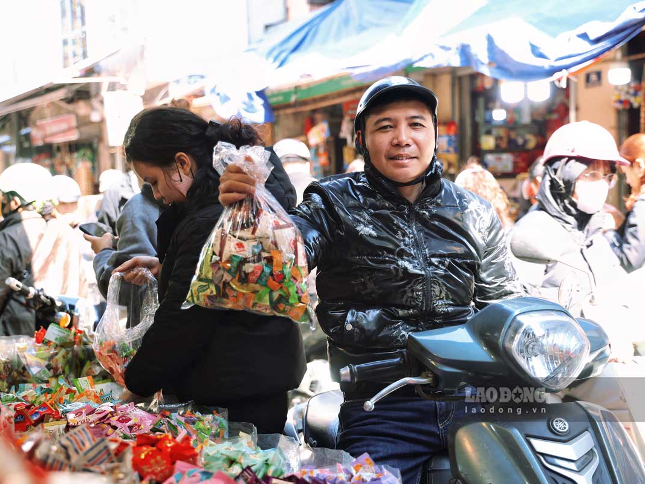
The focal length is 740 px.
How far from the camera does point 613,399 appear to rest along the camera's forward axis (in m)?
3.72

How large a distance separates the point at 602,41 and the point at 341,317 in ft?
13.6

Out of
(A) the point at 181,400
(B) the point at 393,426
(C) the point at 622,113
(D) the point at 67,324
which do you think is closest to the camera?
(B) the point at 393,426

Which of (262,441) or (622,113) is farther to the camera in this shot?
(622,113)

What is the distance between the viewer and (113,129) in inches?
375

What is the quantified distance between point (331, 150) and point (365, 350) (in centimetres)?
1076

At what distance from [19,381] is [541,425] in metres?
2.55

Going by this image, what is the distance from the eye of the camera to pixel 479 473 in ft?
5.71

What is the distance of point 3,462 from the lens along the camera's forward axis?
1.13 meters

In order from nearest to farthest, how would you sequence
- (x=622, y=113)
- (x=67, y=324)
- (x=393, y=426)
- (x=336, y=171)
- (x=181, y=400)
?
1. (x=393, y=426)
2. (x=181, y=400)
3. (x=67, y=324)
4. (x=622, y=113)
5. (x=336, y=171)

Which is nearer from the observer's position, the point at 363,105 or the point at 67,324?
the point at 363,105

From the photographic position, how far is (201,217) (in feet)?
8.28

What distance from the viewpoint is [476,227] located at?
2.48 metres

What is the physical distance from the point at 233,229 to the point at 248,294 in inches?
6.8

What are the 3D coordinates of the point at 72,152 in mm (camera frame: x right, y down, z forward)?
(-6580, -2350, 19581)

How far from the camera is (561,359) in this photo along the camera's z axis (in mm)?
1615

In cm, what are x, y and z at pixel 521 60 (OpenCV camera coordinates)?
(154, -140, 574)

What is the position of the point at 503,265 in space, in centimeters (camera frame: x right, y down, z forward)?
(63, 8, 257)

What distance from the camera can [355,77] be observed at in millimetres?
7203

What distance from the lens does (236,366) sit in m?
2.56

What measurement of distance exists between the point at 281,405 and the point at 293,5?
12243 mm

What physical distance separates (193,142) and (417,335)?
1.33 m
